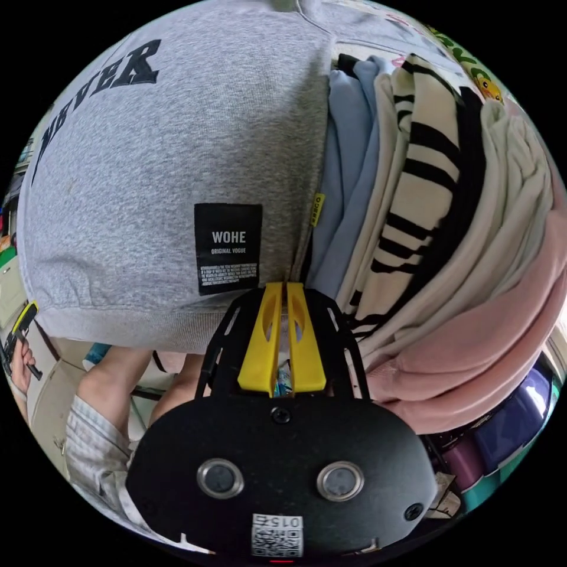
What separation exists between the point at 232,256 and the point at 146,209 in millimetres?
101

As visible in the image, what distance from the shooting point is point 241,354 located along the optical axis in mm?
71

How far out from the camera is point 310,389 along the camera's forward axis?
0.059 meters

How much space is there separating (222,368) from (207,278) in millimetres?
118

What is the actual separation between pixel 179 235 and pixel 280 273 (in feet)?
0.359

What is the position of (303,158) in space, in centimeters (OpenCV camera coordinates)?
(1.7, -12.0, 12.7)

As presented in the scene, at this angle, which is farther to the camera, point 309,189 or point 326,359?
point 309,189

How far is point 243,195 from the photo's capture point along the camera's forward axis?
134 mm

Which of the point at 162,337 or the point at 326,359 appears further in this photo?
the point at 162,337

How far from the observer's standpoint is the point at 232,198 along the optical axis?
0.133 m

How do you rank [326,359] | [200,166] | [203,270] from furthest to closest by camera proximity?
[203,270], [200,166], [326,359]

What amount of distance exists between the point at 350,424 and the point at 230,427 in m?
0.039

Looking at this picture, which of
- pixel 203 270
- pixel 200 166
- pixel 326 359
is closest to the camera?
pixel 326 359

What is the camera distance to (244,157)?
11.8 cm

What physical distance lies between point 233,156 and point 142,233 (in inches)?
4.52

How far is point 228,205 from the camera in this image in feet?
0.444

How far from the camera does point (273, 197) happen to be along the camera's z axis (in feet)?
0.462

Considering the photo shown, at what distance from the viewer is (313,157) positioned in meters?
0.125

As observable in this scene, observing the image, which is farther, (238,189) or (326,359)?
(238,189)

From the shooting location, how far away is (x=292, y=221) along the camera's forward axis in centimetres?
15.5

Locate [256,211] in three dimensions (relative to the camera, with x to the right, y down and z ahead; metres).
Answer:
(-0.027, -0.071, 0.144)

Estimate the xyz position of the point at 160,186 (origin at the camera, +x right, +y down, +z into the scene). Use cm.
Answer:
(-11.5, -9.2, 11.0)

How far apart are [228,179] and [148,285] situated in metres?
0.137
